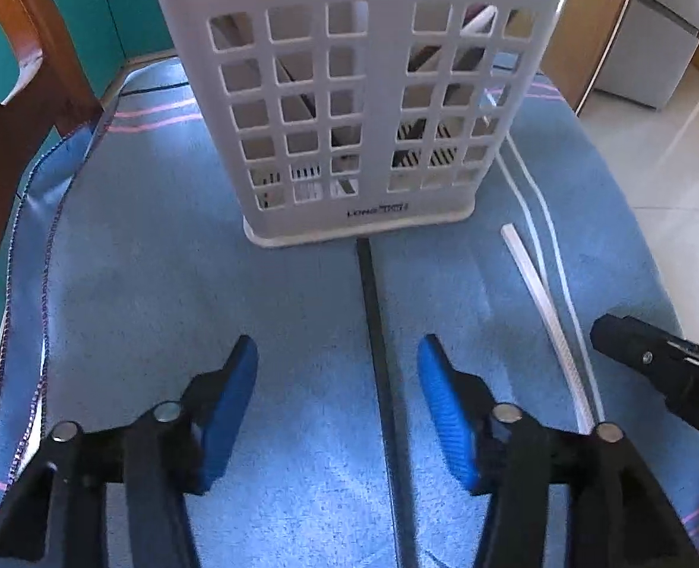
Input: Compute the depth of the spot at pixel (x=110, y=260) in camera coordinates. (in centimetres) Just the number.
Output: 17.1
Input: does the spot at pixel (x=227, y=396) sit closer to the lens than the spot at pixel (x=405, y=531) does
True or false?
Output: true
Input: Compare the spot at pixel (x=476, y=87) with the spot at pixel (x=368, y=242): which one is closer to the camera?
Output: spot at pixel (x=476, y=87)
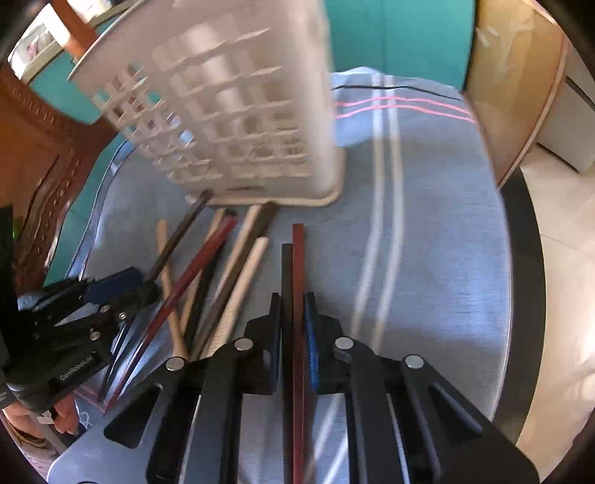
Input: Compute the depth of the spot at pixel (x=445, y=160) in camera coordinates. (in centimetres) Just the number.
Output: 13.2
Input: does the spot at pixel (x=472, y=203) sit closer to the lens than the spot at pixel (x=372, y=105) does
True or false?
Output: true
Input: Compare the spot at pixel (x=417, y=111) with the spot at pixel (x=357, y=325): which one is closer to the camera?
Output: spot at pixel (x=357, y=325)
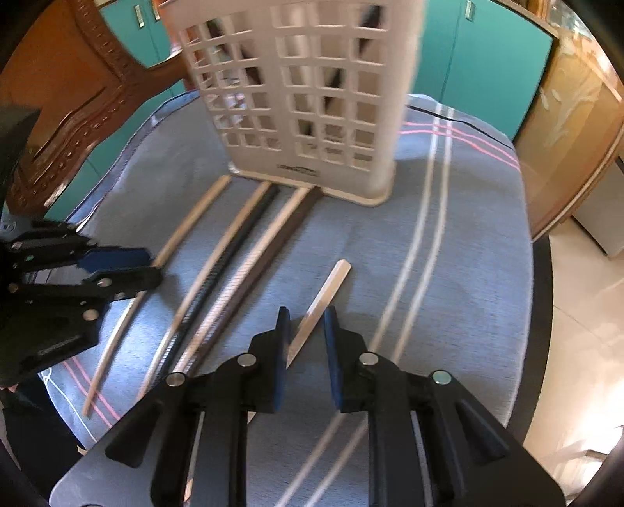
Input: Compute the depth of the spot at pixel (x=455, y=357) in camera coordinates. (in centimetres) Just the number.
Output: 10.3
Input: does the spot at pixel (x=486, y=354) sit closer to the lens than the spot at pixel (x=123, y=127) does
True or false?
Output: true
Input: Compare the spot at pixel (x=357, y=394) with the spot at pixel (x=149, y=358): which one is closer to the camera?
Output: spot at pixel (x=357, y=394)
